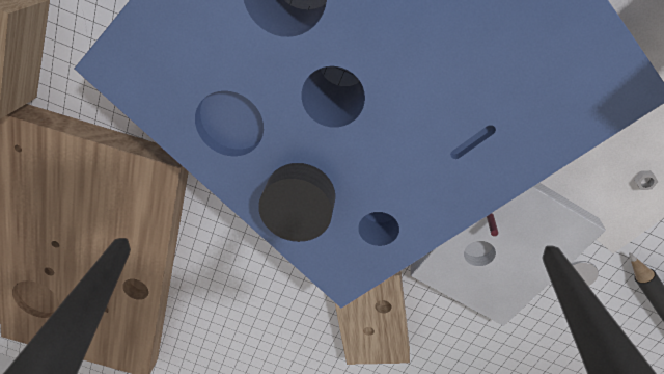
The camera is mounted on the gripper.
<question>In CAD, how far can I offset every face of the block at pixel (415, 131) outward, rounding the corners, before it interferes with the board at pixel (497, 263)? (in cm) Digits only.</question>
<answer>0.7</answer>
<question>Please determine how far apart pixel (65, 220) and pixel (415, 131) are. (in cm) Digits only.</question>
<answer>23.3</answer>
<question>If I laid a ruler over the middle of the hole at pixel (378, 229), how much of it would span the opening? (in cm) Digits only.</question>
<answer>2.1</answer>
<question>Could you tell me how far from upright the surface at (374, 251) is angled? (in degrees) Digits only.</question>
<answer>90</answer>
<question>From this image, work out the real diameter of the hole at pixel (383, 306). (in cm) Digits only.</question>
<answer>1.1</answer>
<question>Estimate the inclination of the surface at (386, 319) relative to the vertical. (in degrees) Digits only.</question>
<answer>90</answer>
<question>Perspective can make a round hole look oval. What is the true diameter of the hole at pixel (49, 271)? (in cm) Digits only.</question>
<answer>0.7</answer>
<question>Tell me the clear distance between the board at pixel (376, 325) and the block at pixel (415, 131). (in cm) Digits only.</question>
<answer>1.2</answer>
